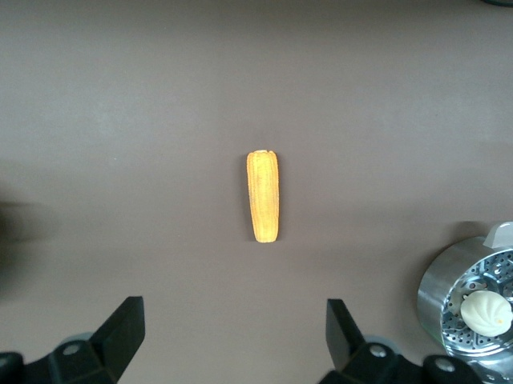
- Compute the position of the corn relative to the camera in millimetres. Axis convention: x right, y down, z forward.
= (6, -50, 499)
